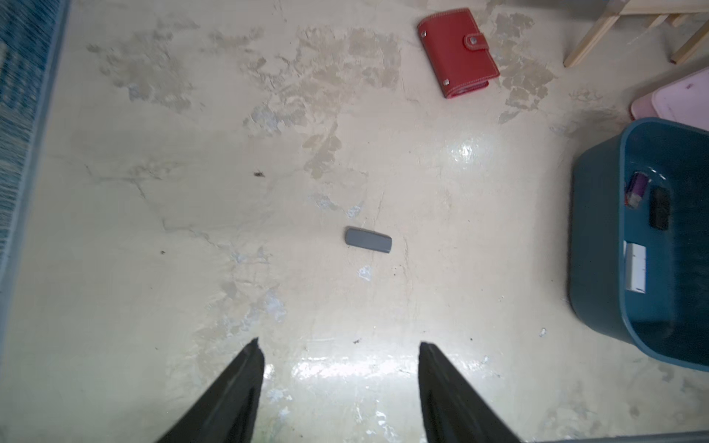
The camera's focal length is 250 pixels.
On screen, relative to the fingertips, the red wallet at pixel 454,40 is higher.
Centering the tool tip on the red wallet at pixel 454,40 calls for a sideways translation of 14.5 centimetres to the right.
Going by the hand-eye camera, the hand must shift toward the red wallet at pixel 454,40 up.
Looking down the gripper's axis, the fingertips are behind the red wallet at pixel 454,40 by 33.2 centimetres.
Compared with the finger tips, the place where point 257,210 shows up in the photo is higher.
